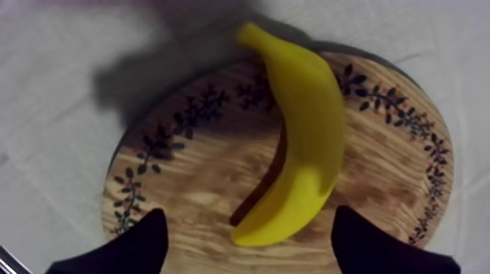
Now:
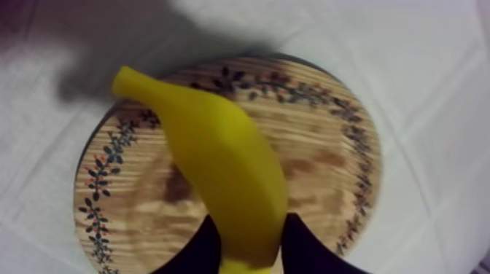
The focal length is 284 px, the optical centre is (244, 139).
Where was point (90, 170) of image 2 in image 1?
[146, 136]
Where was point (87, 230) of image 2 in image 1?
[116, 204]
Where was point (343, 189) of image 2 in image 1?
[401, 229]
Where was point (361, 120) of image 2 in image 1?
[445, 163]
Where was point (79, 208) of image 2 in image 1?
[115, 177]
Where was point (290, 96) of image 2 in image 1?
[397, 118]
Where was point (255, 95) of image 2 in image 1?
[367, 106]
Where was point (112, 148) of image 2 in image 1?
[185, 117]
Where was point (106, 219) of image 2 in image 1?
[144, 198]
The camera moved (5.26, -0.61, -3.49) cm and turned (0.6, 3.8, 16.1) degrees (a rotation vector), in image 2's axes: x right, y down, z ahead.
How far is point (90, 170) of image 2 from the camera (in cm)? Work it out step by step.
Match in image 1: (146, 136)
Lens distortion: too large to triangulate
Depth by eye: about 20.1 cm
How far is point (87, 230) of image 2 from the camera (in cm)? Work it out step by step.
Match in image 1: (116, 204)
Lens distortion: too large to triangulate
Depth by eye: about 22.0 cm
